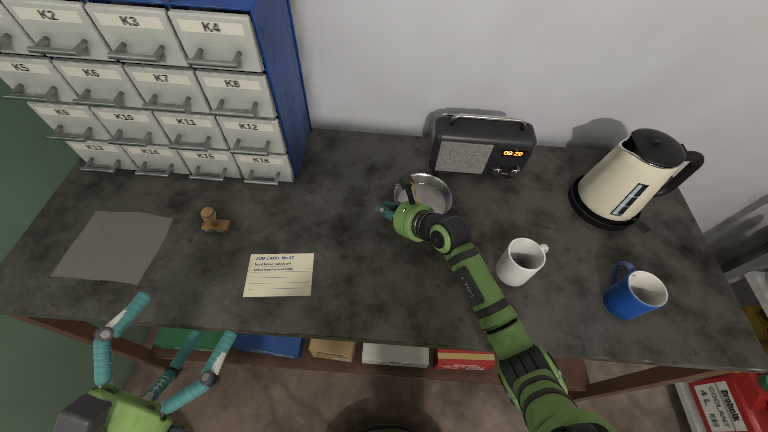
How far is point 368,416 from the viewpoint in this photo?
1.369 metres

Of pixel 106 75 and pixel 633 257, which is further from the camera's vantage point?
pixel 633 257

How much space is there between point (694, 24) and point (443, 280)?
2.618 ft

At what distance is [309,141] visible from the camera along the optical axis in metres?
1.022

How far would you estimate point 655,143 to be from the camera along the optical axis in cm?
74.5

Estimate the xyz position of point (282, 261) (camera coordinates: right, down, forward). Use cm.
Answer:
(-23.9, 10.7, 80.2)

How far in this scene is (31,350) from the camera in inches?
39.27

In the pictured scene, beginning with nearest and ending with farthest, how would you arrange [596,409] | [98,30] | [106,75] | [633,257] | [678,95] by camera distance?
1. [98,30]
2. [106,75]
3. [633,257]
4. [678,95]
5. [596,409]

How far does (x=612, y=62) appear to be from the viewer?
2.762 ft

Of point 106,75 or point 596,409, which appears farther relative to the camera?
point 596,409

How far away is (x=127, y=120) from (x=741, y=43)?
4.647ft

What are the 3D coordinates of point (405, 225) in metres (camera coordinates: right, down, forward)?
(0.045, 0.020, 0.720)

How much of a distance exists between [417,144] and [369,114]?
6.70 inches

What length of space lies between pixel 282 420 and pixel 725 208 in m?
1.886

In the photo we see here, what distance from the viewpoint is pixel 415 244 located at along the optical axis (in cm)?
84.3

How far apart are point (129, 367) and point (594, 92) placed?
1938 mm

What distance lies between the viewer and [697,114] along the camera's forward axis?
37.40 inches

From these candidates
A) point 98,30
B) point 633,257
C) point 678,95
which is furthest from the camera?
point 678,95

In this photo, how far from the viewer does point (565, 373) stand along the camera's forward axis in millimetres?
1283

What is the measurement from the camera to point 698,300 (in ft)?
2.598

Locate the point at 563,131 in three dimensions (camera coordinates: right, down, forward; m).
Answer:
(0.542, -0.255, 1.030)

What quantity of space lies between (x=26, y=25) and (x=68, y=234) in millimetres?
456

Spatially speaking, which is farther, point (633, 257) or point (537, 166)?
point (537, 166)
